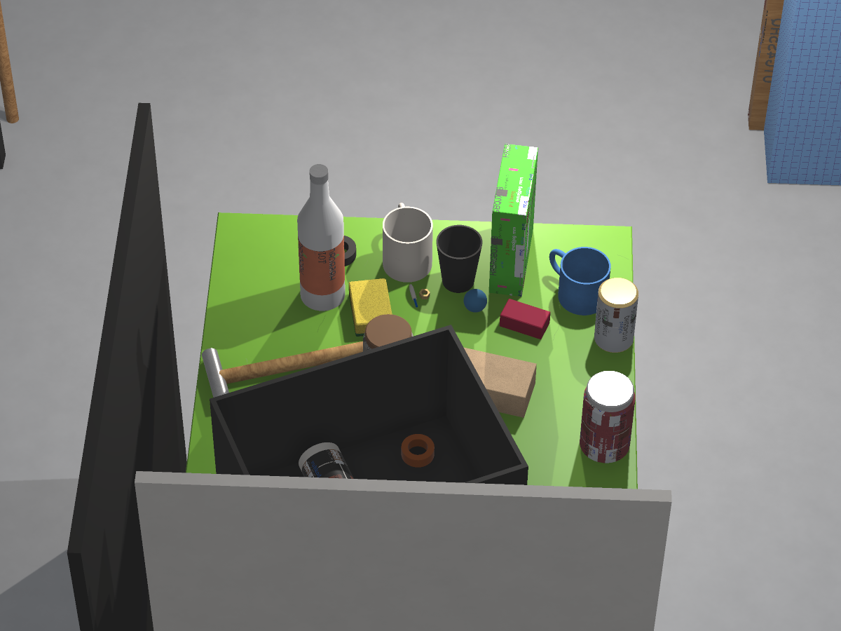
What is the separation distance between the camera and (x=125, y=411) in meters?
4.051

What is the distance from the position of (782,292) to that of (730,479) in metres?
0.515

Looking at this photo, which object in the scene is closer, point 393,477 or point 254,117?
point 393,477

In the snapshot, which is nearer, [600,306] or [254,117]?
[600,306]

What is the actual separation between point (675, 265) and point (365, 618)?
73.07 inches

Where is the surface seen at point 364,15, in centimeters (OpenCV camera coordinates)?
(-13.0, -70.0, 589.0)

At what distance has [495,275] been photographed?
425.8cm

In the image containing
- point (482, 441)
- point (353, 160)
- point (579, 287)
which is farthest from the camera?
point (353, 160)

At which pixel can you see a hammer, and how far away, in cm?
[270, 366], 415.5 cm

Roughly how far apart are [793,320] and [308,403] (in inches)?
64.93

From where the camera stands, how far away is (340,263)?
4204 millimetres

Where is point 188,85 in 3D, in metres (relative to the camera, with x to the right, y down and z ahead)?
(-0.527, -0.522, 5.733)

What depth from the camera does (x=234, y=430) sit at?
3926 millimetres

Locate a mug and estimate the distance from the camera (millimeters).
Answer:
(580, 277), 4313 millimeters

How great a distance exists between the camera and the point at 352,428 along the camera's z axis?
13.258 ft

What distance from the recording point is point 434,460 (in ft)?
13.308

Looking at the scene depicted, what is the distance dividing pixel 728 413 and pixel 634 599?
1.509 m

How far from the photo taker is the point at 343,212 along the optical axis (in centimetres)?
548.0

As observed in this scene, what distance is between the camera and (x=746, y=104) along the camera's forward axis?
18.719 feet
